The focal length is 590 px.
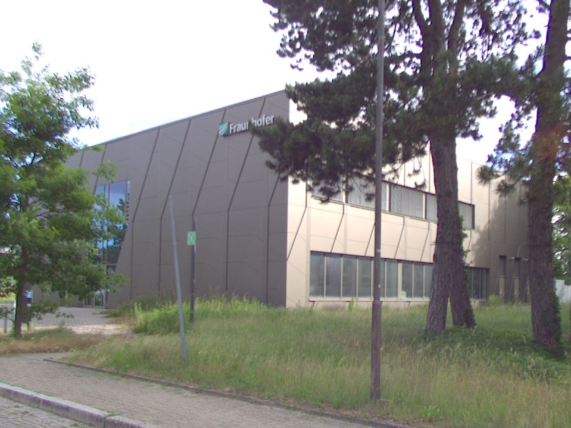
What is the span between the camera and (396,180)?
1144cm

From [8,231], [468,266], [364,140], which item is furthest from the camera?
[468,266]

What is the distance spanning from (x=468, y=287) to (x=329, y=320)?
6.80m

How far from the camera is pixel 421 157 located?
10259 millimetres

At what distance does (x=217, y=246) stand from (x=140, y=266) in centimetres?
680

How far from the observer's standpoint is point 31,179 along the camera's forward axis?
15016mm

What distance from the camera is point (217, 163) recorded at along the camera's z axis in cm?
2962

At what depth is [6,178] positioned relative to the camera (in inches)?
531

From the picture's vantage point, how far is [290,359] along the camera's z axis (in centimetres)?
950

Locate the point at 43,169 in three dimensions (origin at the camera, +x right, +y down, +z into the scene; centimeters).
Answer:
(-602, -104, 1519)

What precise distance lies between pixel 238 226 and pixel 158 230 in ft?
21.1

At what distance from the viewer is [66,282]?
1614 cm

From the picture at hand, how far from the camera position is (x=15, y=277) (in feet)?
54.2

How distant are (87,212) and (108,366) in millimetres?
5484

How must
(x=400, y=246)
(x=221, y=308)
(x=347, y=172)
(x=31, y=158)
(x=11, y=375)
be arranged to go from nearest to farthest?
1. (x=11, y=375)
2. (x=347, y=172)
3. (x=31, y=158)
4. (x=221, y=308)
5. (x=400, y=246)

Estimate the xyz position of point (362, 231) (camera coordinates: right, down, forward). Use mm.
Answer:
(3887, 883, 29779)

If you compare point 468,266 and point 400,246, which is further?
point 400,246

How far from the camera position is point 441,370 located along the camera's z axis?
9.10 meters

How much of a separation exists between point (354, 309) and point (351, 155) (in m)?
17.6

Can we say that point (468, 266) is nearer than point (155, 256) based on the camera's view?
Yes

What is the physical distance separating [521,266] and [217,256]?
26496 mm

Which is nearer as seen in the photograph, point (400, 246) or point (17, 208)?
point (17, 208)

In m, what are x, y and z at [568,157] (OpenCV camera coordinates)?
(4.12, -0.80, 8.60)
